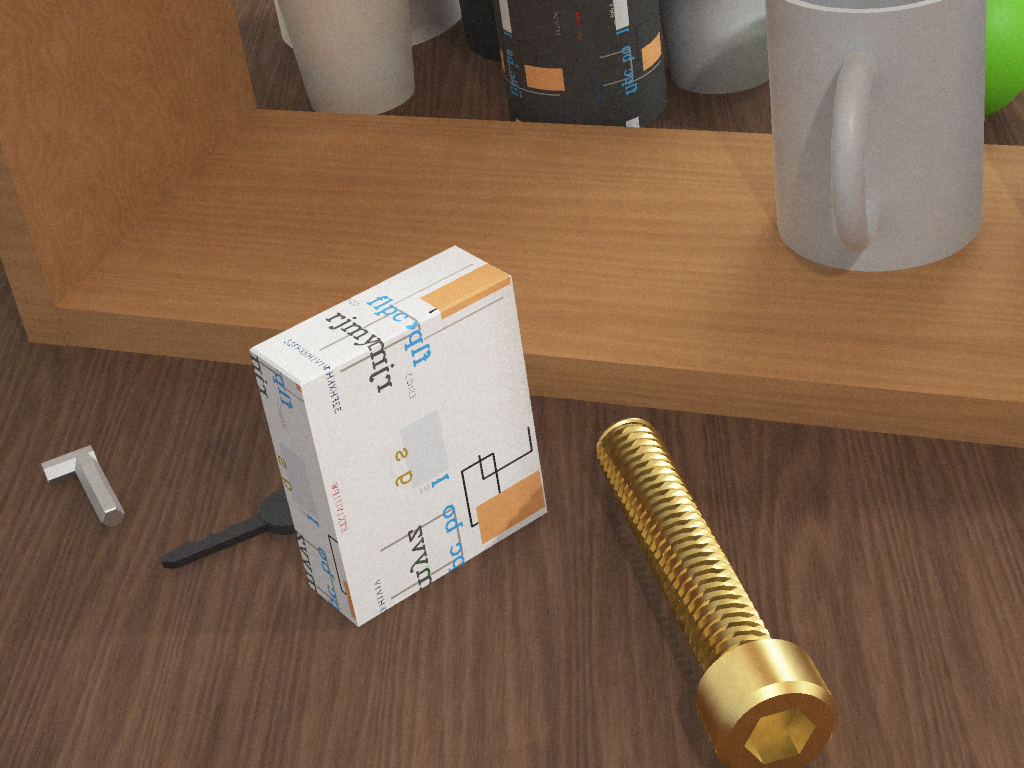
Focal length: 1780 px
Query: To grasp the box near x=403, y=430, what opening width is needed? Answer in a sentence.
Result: I'd estimate 7.4 cm.
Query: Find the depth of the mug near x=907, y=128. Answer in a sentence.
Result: The camera is 55.8 cm from the mug near x=907, y=128.
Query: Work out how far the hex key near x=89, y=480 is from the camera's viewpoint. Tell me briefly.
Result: Estimated at 56.5 cm.
